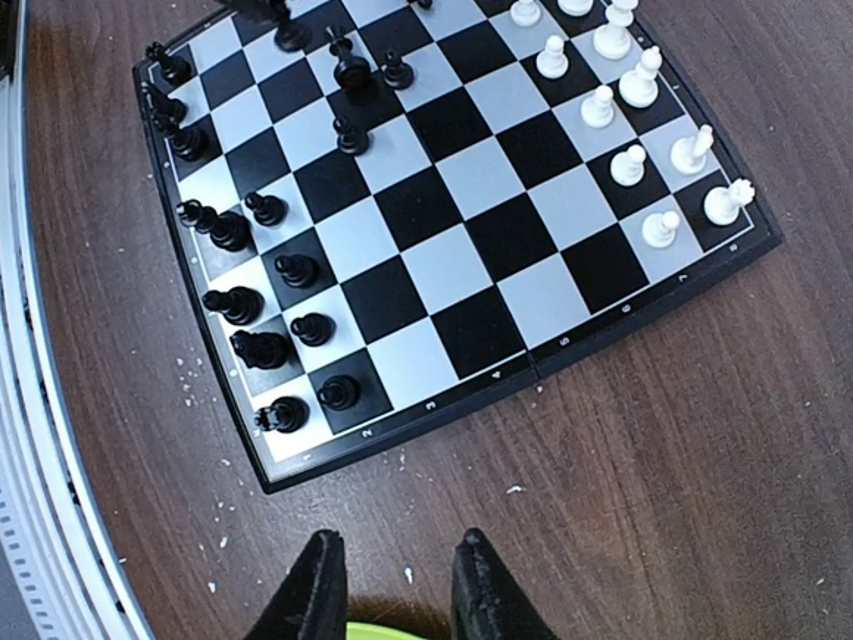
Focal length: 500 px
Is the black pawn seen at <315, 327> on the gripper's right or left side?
Left
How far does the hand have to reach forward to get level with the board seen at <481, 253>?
Around 14.4cm
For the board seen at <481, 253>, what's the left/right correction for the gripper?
Right: 3.9cm
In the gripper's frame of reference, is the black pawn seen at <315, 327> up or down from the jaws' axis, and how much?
Down: 2.1cm
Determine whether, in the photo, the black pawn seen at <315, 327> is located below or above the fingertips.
Above
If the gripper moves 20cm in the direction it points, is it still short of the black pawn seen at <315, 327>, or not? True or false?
False
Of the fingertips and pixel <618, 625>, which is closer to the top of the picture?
The fingertips
